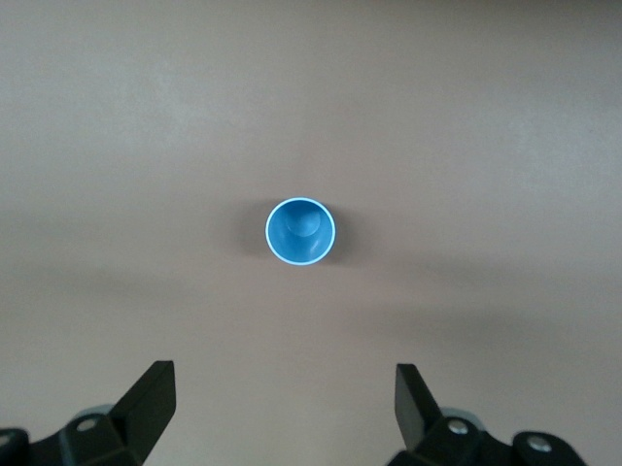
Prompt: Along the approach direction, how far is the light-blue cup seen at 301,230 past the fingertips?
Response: About 14.7 in.

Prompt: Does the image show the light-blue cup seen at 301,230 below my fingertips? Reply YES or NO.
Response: NO.

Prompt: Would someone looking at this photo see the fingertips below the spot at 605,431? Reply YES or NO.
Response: NO.

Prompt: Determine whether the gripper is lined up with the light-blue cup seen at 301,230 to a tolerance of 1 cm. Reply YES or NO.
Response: NO.

